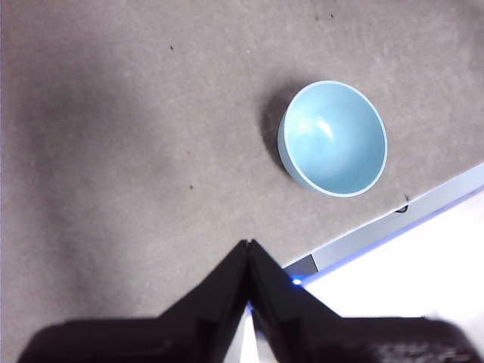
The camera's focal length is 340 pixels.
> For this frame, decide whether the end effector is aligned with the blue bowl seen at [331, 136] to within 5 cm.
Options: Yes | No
No
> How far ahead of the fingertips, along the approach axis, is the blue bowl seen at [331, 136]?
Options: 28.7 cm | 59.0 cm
28.7 cm
